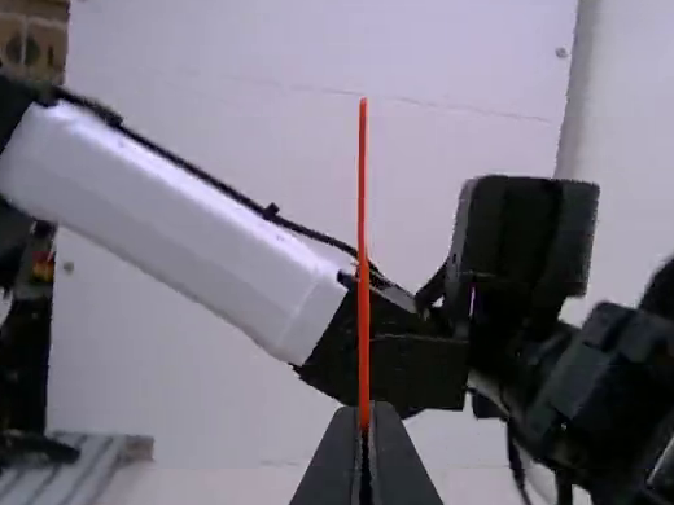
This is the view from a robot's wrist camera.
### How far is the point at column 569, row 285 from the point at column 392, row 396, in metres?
About 0.101 metres

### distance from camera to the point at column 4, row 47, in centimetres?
About 255.3 centimetres

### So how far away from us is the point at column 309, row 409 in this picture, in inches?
About 33.1 inches

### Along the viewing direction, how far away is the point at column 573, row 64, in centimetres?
About 82.7 centimetres

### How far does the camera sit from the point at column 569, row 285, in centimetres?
About 23.7 centimetres

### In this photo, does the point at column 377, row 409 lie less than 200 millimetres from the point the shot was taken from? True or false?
True

